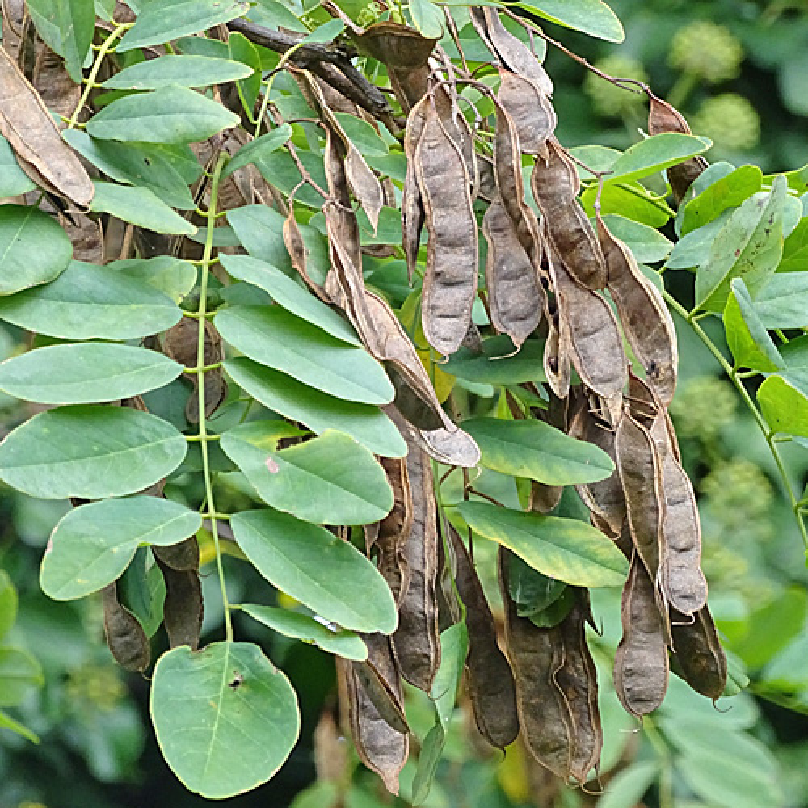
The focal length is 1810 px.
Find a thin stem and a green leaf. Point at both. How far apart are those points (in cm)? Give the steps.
Thin stem: pixel (201, 390), depth ~ 45.0 cm
Green leaf: pixel (317, 408), depth ~ 43.6 cm
Difference in the image plane ~ 3.0 cm
Depth difference = 45.0 - 43.6 = 1.4 cm
Straight-line distance = sqrt(difference in the image plane**2 + depth difference**2) = sqrt(3.0**2 + 1.4**2) = 3.3 cm
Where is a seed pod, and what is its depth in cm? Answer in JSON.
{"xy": [445, 236], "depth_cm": 46.0}
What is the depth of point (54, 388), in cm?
42.6
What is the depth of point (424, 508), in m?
0.453
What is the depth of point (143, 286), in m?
0.455
